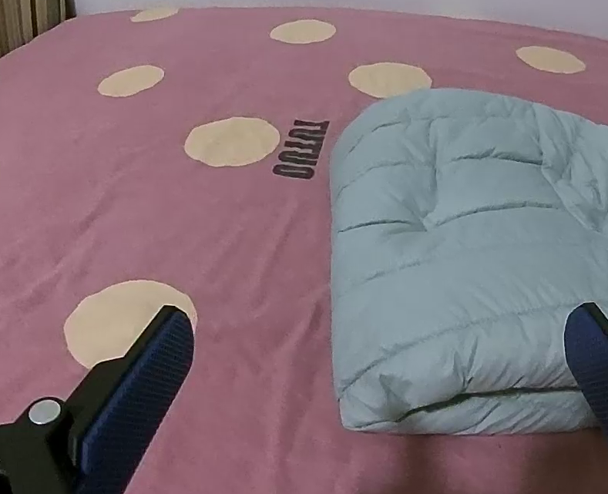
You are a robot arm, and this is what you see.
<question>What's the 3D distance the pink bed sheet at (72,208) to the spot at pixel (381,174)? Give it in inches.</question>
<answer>It's about 12.6 inches.</answer>
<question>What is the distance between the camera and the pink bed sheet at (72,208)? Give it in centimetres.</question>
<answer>I'd say 45.6 centimetres.</answer>
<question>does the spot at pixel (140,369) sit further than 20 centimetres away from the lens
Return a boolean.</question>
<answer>false</answer>
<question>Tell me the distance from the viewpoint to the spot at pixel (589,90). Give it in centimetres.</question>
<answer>55.4 centimetres.</answer>
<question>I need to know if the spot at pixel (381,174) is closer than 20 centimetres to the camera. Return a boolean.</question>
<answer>false</answer>
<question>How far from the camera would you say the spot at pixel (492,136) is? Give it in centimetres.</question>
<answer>The depth is 34.1 centimetres.</answer>
